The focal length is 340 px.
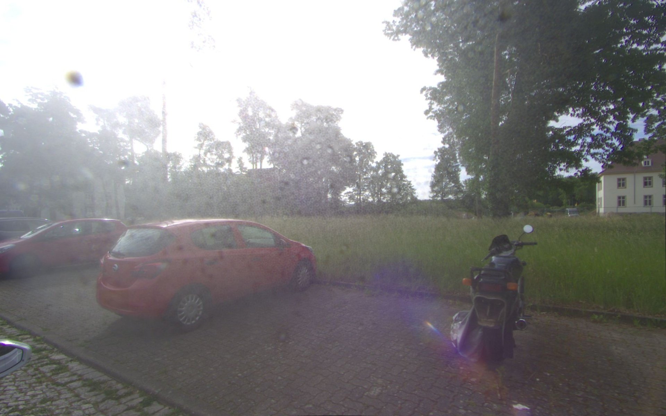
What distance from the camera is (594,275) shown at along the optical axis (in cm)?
524

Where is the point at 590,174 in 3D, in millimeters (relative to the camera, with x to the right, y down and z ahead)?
(17810, -2676, 23624)

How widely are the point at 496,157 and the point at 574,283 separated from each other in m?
19.0

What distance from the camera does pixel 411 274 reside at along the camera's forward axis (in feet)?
22.2

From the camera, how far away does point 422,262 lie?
689 cm

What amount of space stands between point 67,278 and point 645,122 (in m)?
52.9

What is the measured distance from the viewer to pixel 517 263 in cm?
395

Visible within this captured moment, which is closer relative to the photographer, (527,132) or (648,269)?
(648,269)

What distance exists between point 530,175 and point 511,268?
1705 cm

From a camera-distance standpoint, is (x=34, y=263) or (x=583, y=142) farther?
(x=583, y=142)

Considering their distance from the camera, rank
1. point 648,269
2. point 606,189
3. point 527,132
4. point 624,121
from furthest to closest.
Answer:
point 606,189 → point 624,121 → point 527,132 → point 648,269

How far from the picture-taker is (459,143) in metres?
46.1

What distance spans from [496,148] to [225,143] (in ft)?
215

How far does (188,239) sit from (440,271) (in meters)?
4.49

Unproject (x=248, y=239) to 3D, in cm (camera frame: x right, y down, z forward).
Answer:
(-146, 42, 588)

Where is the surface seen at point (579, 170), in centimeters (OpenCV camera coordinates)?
(1520, -262, 2103)

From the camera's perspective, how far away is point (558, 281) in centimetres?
552

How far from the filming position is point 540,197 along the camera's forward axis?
980 inches

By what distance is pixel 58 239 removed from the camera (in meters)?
9.68

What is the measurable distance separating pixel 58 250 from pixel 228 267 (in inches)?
301

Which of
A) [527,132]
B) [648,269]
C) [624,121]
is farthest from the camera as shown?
[624,121]

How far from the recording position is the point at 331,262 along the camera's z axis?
780cm

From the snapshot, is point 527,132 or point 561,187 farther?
point 561,187
